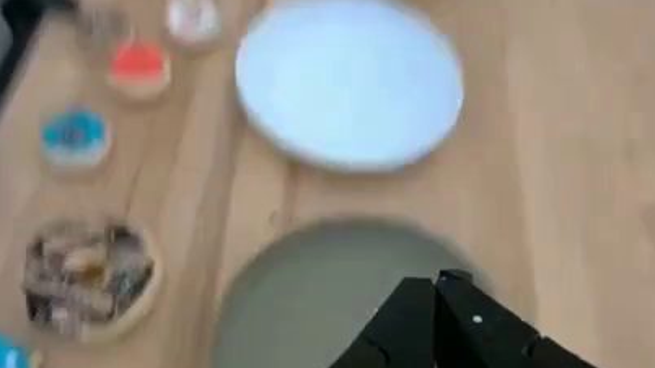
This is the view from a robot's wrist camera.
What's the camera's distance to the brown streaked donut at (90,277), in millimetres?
333 millimetres
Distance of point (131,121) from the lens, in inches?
16.7 inches
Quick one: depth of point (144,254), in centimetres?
34.3 centimetres
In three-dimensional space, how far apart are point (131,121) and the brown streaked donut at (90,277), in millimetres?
140 millimetres
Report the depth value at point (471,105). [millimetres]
465 millimetres
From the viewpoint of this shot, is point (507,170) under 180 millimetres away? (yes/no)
no
